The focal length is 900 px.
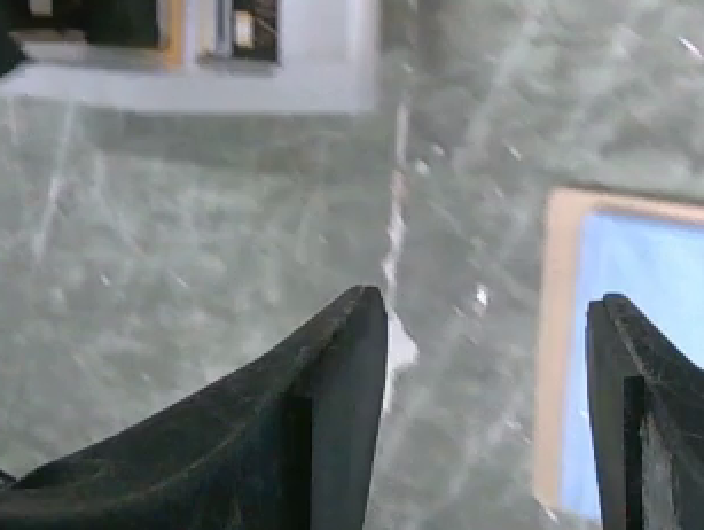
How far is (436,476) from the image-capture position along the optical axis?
320mm

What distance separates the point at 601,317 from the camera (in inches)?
4.94

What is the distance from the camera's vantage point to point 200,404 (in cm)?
10.1

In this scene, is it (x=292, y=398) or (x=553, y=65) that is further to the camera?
(x=553, y=65)

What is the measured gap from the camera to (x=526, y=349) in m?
0.287

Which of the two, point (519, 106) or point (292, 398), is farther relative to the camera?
point (519, 106)

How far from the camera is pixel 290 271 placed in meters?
0.345

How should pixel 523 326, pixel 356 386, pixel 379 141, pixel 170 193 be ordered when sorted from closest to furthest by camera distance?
pixel 356 386 < pixel 523 326 < pixel 379 141 < pixel 170 193

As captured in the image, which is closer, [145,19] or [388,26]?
[388,26]

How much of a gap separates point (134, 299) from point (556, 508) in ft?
0.666

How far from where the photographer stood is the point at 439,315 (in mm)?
306

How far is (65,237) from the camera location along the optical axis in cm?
42.6

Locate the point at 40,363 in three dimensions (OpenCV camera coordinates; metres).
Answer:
(-0.142, 0.045, 0.456)

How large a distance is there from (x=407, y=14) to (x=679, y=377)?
0.217 m

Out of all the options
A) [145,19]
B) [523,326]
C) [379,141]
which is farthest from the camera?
[145,19]

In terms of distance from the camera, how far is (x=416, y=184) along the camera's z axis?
0.992 ft

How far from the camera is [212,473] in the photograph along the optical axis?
0.079 m

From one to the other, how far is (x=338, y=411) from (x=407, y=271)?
0.200 m

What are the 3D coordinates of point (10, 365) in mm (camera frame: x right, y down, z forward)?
(-161, 47, 471)

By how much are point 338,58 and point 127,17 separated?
121 mm

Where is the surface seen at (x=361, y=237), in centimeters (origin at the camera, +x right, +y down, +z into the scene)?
(0.4, -1.0, 32.1)

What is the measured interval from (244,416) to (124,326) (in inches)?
12.87

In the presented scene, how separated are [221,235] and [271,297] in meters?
0.033
